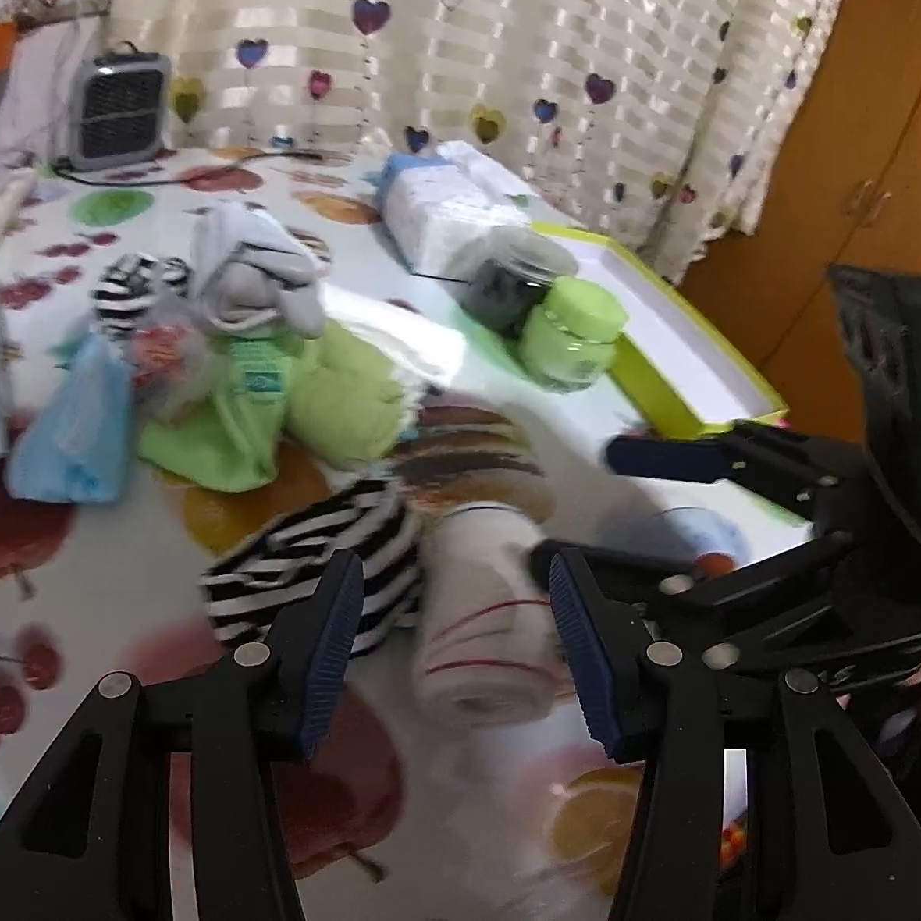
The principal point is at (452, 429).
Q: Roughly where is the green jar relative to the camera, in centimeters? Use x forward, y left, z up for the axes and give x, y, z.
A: 28.0, -7.0, 6.2
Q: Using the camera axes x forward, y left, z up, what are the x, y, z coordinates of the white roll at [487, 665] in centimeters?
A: 12.1, -0.9, -6.2
